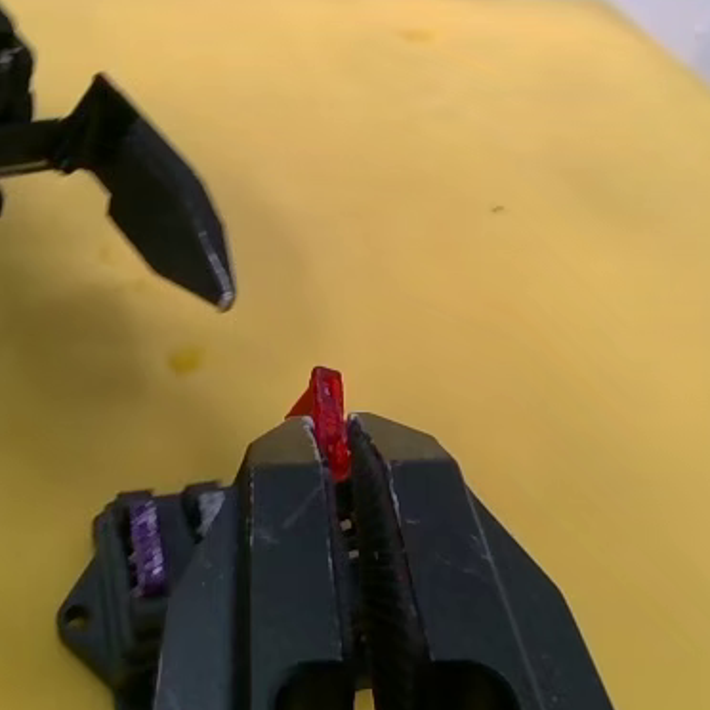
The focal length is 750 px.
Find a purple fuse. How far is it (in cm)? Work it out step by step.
Position in the image: (146, 535)
Edge pixels: (141, 504), (151, 595)
Size in pixels = sqrt((151 - 141)**2 + (595 - 504)**2) = 92 px
Real size ~ 1.9 cm
Distance from the camera = focal length * real size / size in pixels = 750 * 1.9 / 92 = 15.5 cm
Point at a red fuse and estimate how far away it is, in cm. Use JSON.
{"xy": [319, 401], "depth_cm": 10.4}
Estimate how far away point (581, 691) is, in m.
0.060
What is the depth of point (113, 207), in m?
0.202
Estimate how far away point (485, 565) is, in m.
0.067
